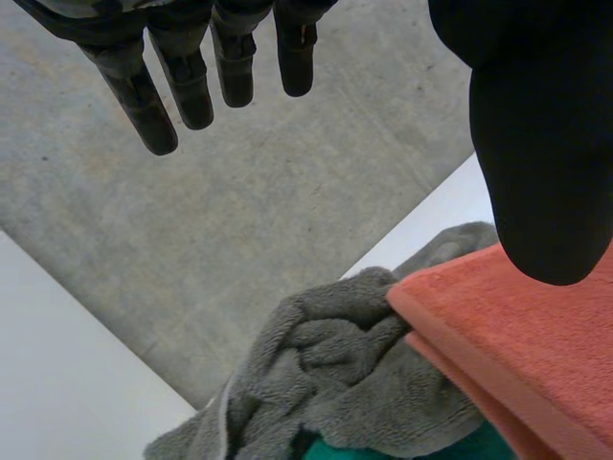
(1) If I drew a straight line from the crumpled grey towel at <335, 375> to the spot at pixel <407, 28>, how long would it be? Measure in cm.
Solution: 60.3
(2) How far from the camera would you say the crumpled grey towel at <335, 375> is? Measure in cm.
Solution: 28.2
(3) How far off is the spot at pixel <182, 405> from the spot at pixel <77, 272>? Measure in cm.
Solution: 27.9
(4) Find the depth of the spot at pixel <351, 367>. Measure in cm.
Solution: 28.1
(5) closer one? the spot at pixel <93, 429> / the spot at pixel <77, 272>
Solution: spot at pixel <93, 429>
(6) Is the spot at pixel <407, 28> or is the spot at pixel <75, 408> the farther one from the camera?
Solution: spot at pixel <407, 28>
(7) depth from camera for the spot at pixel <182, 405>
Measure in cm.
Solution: 61.8
